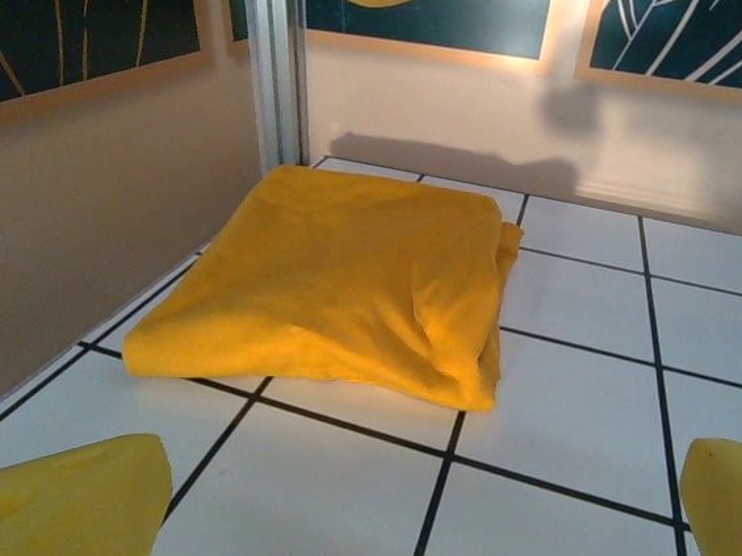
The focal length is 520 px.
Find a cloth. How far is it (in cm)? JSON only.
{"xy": [357, 278], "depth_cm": 28.1}
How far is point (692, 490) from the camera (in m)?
0.09
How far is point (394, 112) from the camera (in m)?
0.49
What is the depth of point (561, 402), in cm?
26.8
